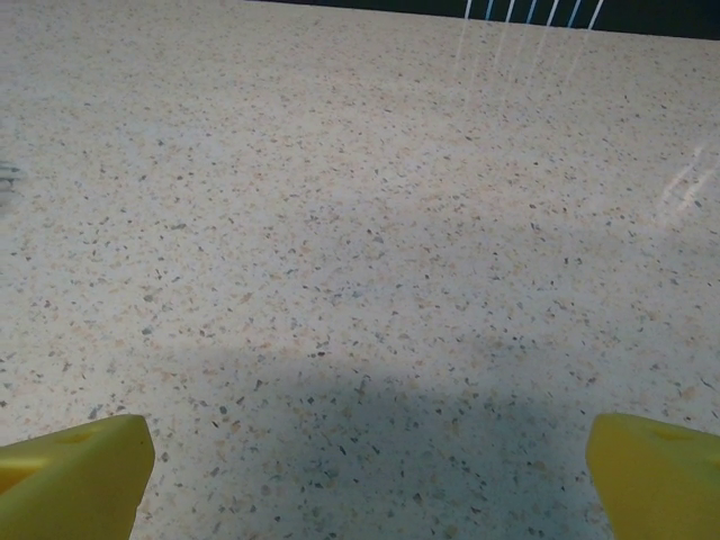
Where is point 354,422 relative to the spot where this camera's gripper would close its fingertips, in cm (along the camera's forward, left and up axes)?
(7.1, 0.4, -2.1)

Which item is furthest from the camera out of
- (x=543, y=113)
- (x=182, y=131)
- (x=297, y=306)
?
(x=543, y=113)

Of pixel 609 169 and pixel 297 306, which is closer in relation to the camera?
pixel 297 306

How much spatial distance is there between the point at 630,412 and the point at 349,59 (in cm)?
29.9

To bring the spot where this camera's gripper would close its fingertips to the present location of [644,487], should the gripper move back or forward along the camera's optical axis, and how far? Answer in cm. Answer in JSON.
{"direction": "back", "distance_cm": 1.7}

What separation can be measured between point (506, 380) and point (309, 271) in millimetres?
99

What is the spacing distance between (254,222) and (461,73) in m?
0.208

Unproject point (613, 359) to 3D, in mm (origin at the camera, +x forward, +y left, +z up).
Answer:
(185, -107, -36)

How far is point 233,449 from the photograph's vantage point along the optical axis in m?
0.157

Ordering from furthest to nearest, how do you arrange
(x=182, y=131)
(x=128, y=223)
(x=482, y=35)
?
1. (x=482, y=35)
2. (x=182, y=131)
3. (x=128, y=223)

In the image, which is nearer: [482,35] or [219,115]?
[219,115]

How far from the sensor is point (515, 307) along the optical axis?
0.655 ft

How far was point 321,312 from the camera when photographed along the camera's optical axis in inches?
7.64

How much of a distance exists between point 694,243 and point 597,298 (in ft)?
0.247

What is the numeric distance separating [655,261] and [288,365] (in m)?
0.188

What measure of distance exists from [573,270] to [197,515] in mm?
191

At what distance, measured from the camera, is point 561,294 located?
20.5 centimetres

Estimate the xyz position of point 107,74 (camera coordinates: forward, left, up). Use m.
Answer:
(0.309, 0.180, 0.142)

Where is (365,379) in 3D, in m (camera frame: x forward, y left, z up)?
(0.175, -0.001, -0.042)

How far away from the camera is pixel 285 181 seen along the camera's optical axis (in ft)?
0.808

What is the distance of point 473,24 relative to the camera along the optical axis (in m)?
0.385

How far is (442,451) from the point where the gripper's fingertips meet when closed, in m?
0.078

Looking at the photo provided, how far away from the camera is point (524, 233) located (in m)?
0.229

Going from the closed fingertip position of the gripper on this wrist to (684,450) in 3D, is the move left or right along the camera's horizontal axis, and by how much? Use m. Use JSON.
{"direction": "right", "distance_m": 0.051}

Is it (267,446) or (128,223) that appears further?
(128,223)

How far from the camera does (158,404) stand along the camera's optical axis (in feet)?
0.542

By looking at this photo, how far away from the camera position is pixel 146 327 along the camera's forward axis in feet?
0.607
